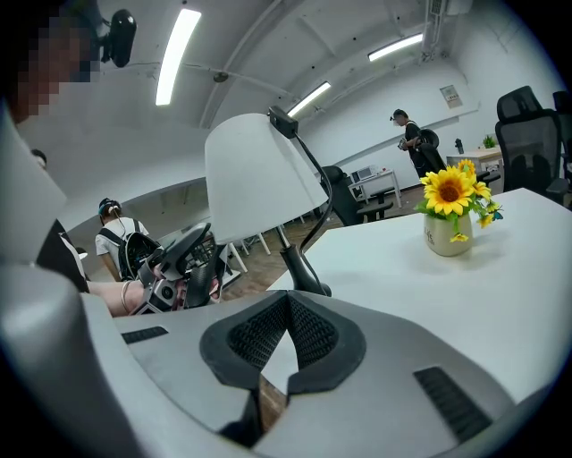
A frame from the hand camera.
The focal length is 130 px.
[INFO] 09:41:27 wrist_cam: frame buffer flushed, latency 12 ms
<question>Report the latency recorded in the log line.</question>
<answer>12 ms</answer>
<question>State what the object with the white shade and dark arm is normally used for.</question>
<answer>It is a lamp, used to give light.</answer>
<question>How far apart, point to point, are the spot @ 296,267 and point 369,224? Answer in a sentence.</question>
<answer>My estimate is 0.446 m.</answer>
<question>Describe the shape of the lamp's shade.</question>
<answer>A tapered cone with a flat top</answer>
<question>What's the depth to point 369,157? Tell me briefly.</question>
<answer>About 3.138 m.</answer>
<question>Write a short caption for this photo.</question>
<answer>Gripper at a white table in a workspace</answer>
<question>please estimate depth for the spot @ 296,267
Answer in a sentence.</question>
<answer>It's roughly 0.268 m from the lens.</answer>
